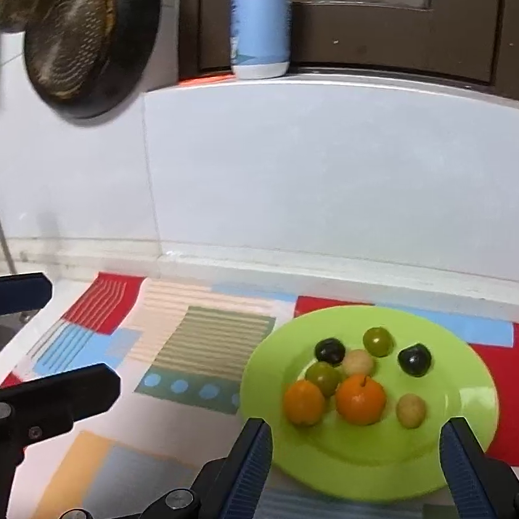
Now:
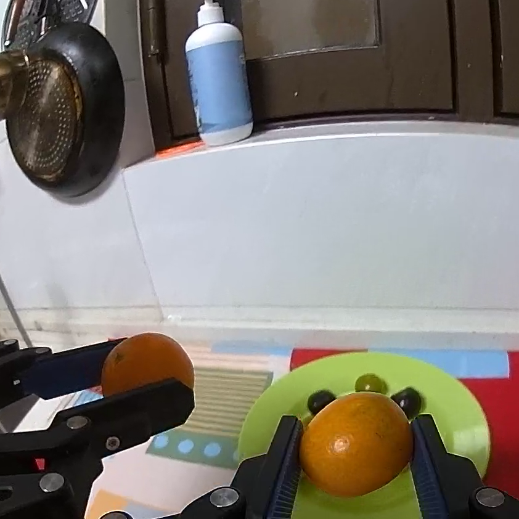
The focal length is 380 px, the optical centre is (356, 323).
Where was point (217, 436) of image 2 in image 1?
[215, 378]
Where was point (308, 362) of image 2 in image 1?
[314, 310]
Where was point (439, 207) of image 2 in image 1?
[468, 171]
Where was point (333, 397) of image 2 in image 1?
[342, 348]
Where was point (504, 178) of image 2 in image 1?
out of view
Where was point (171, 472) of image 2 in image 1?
[162, 414]
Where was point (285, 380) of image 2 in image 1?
[288, 326]
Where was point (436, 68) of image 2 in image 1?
[479, 41]
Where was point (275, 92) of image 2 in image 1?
[315, 37]
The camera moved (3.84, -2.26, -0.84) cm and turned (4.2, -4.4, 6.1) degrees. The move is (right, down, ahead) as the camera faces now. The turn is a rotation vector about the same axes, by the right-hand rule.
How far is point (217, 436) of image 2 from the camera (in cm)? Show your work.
In image 1: (215, 378)
Lens distortion: too large to triangulate
Depth ≈ 34.0 cm
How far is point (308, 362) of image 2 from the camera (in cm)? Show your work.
In image 1: (314, 310)
Lens distortion: small
Corrected for the turn = (314, 310) rotated by (-4.2, 4.4, -6.1) degrees = (344, 341)
Shift in x = 344 - 308 = 36 px
Pixels from centre = 344 - 356 = -12 px
Depth = (focal length * move right - pixels from centre * move ahead) / shift = (380 * 3.84 - (-12) * (-0.84)) / 36 = (1459.2 - 10.08) / 36 = 1449.12 / 36 = 40.3 cm
